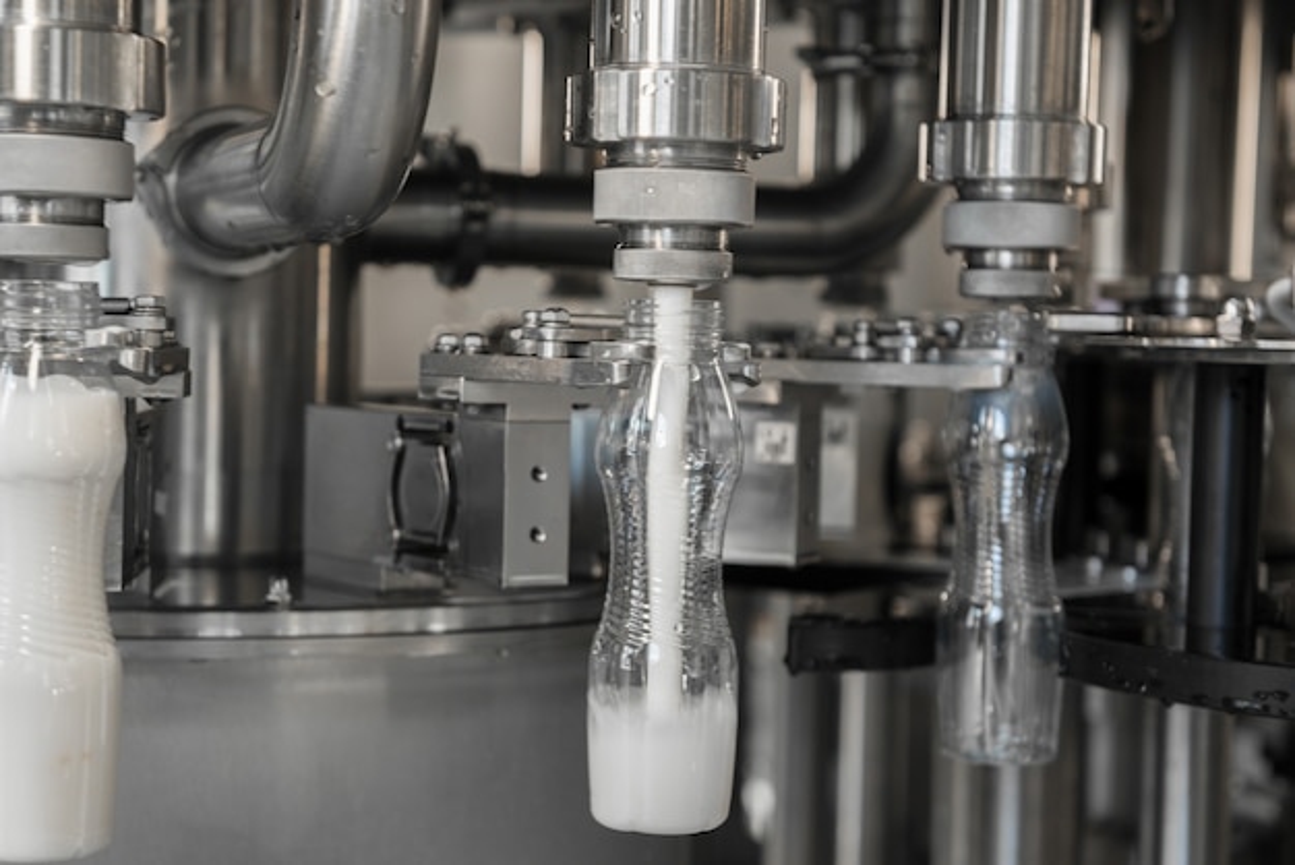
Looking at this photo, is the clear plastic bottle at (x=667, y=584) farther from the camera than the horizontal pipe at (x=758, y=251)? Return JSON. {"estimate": false}
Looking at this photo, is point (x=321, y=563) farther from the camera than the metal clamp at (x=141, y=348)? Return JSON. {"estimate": true}
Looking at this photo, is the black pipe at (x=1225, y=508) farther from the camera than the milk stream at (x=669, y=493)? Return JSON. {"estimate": true}
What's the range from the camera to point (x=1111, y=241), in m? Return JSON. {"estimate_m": 1.826}
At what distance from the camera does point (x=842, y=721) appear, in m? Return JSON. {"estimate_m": 1.754}
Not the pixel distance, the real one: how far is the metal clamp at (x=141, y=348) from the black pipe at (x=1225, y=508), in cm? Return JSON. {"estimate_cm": 49.8}
